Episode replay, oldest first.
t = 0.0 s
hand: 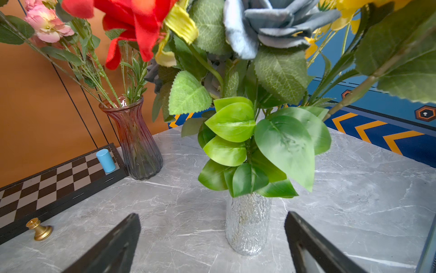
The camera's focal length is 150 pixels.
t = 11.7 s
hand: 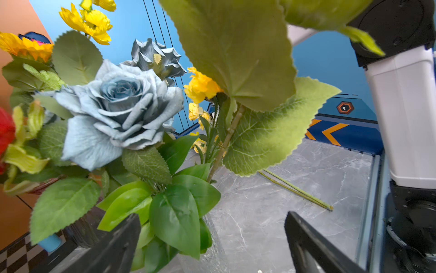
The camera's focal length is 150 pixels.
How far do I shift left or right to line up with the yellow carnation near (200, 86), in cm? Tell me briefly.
Close to 1.1 centimeters to the left.
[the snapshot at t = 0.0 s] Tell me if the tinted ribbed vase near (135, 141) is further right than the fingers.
No
